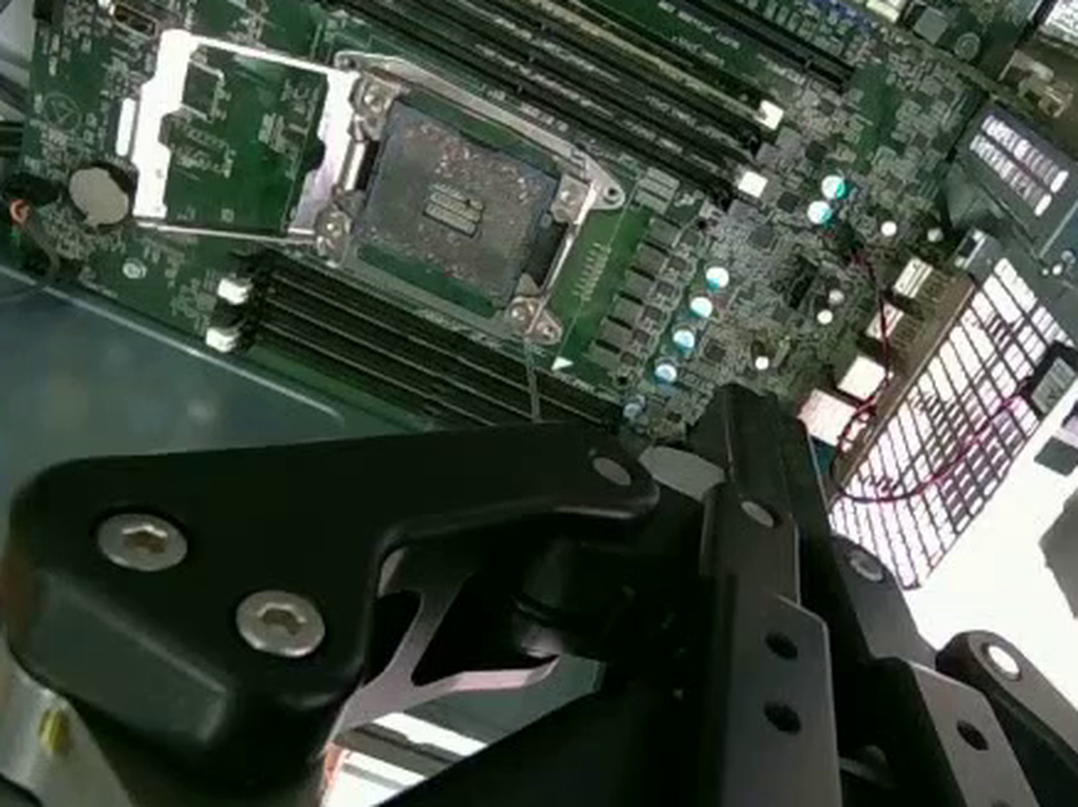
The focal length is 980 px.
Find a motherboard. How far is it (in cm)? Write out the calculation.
Location: (441, 170)
Opposite edges: (30, 179), (941, 179)
Span in pixels = 941 - 30 = 911 px
Actual span ≈ 31.6 cm
Depth = focal length * actual span / span in pixels = 980 * 31.6 / 911 = 34.0 cm
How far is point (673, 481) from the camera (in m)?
0.13
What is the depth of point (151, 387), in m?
0.34
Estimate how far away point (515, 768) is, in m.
0.07
